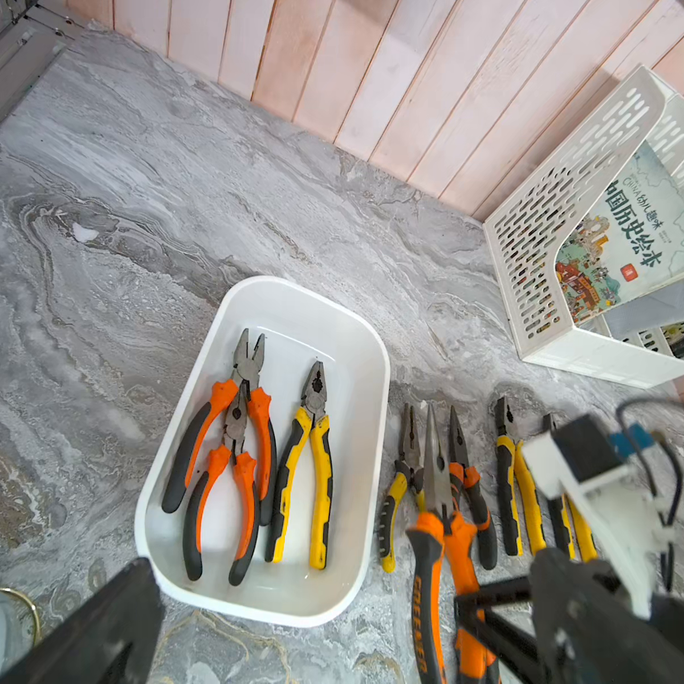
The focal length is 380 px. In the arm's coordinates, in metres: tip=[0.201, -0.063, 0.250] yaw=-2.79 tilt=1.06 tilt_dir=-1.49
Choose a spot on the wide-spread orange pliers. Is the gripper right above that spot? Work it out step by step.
Wide-spread orange pliers: pixel (246, 364)
Spot straight below the gripper: (205, 582)
Error right in the image ~ 0.006 m
Error up in the image ~ 0.168 m
Image right, in the arm's axes = (cos(yaw), sin(yaw)) = (cos(-2.79), sin(-2.79)) = (-0.939, -0.344)
Image up, in the arm's axes = (-sin(yaw), cos(yaw)) = (0.344, -0.939)
Move = error right * image right + error up * image up = 0.006 * (-0.939, -0.344) + 0.168 * (0.344, -0.939) = (0.052, -0.160) m
Target = tip + move = (0.201, -0.063) + (0.052, -0.160) = (0.253, -0.223) m
Distance to move = sqrt(0.052**2 + (-0.160)**2) = 0.168 m
Lined up (within 0.02 m)? 0.168 >= 0.02, so no
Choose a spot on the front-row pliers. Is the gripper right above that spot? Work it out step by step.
Front-row pliers: pixel (231, 447)
Spot straight below the gripper: (205, 582)
Error right in the image ~ 0.004 m
Error up in the image ~ 0.094 m
Image right, in the arm's axes = (cos(yaw), sin(yaw)) = (cos(-2.79), sin(-2.79)) = (-0.939, -0.344)
Image up, in the arm's axes = (-sin(yaw), cos(yaw)) = (0.344, -0.939)
Move = error right * image right + error up * image up = 0.004 * (-0.939, -0.344) + 0.094 * (0.344, -0.939) = (0.029, -0.090) m
Target = tip + move = (0.201, -0.063) + (0.029, -0.090) = (0.230, -0.153) m
Distance to move = sqrt(0.029**2 + (-0.090)**2) = 0.095 m
Lined up (within 0.02 m)? 0.095 >= 0.02, so no
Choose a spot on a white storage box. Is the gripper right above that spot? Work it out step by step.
White storage box: pixel (284, 592)
Spot straight below the gripper: (205, 582)
Error right in the image ~ 0.063 m
Error up in the image ~ -0.006 m
Image right, in the arm's axes = (cos(yaw), sin(yaw)) = (cos(-2.79), sin(-2.79)) = (-0.939, -0.344)
Image up, in the arm's axes = (-sin(yaw), cos(yaw)) = (0.344, -0.939)
Move = error right * image right + error up * image up = 0.063 * (-0.939, -0.344) + (-0.006) * (0.344, -0.939) = (-0.061, -0.016) m
Target = tip + move = (0.201, -0.063) + (-0.061, -0.016) = (0.140, -0.079) m
Distance to move = sqrt((-0.061)**2 + (-0.016)**2) = 0.063 m
Lined up (within 0.02 m)? 0.063 >= 0.02, so no
